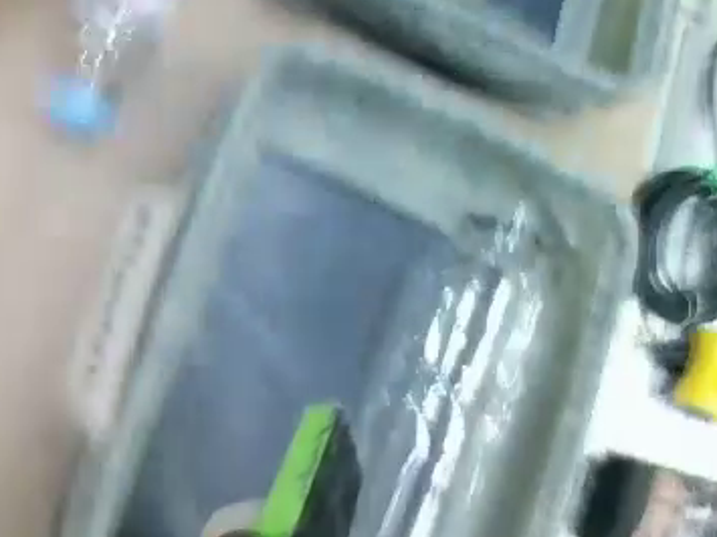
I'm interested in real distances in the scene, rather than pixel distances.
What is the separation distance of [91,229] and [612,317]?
0.272 meters

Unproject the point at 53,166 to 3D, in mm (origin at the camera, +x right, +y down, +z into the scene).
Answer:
(-156, -50, 351)

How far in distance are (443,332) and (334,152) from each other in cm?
11.3

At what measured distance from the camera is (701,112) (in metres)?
0.660

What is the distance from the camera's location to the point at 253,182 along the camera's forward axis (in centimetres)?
37.4

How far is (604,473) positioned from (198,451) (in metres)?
0.332

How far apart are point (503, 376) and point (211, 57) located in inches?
9.25

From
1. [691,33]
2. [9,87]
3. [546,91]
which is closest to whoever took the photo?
[9,87]

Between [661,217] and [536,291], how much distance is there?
1.035 ft

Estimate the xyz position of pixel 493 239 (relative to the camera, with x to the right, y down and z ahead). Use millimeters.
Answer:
(73, -15, 389)

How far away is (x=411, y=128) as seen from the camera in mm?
357

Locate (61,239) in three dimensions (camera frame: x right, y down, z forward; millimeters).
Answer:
(-151, -13, 352)

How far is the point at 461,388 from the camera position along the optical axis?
1.279ft

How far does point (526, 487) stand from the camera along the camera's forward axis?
0.365 metres

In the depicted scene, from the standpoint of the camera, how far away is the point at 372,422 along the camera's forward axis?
1.251 ft

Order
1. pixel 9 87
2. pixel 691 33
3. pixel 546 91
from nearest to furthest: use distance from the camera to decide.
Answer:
1. pixel 9 87
2. pixel 546 91
3. pixel 691 33

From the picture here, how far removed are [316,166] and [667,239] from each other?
0.411 meters

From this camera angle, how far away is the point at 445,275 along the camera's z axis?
0.396 m

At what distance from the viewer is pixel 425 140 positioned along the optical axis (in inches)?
14.32

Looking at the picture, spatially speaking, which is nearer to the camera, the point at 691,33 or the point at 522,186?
the point at 522,186

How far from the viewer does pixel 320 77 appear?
0.326m

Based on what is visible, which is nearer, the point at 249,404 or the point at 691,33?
the point at 249,404
